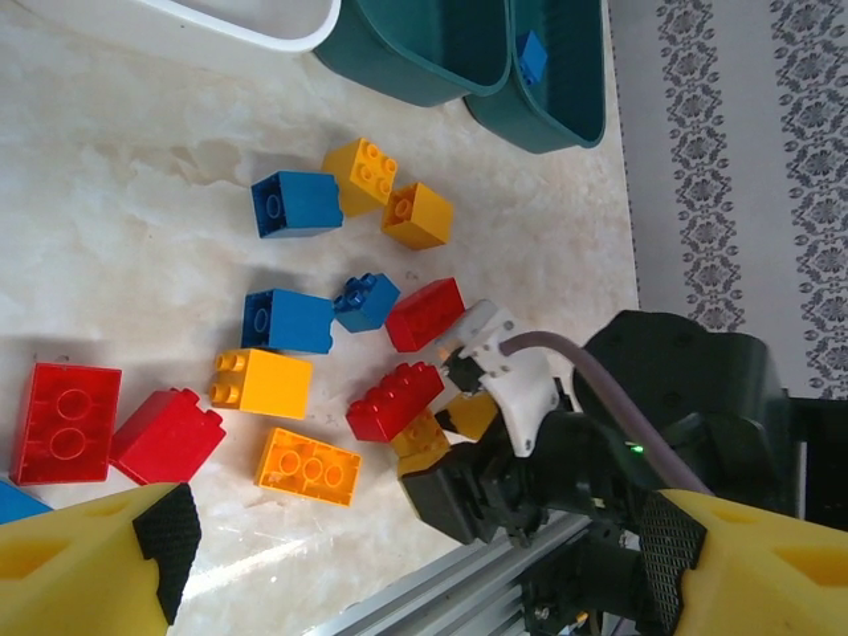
1. If we keep only the pixel columns to the right of the red lego seen at (66, 424)'s center, is the blue brick seen at (296, 204)'s center kept?
yes
2. If the orange-yellow brick seen at (305, 467) and the red lego seen at (66, 424) traded places, would the orange-yellow brick seen at (305, 467) end up to the right or left of the red lego seen at (66, 424)?
left
